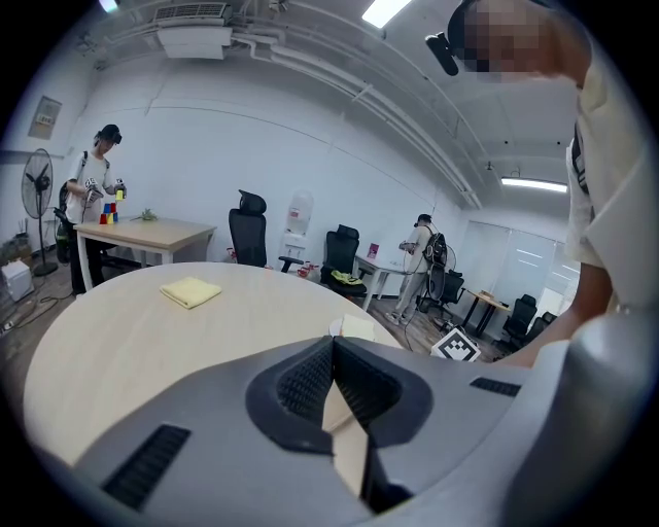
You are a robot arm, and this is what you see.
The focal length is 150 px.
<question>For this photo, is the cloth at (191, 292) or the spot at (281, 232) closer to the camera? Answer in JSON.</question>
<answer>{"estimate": "cloth at (191, 292)"}</answer>
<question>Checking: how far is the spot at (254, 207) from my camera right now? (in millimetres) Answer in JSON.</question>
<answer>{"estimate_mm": 1137}</answer>
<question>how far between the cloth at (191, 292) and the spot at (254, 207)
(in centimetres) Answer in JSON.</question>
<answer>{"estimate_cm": 95.0}</answer>
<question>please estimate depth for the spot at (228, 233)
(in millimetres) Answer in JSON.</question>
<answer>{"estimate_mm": 1618}</answer>
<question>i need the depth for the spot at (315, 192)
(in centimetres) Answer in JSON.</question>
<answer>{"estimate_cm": 188.7}</answer>
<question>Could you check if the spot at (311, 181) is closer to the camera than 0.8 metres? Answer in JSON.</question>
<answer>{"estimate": false}</answer>
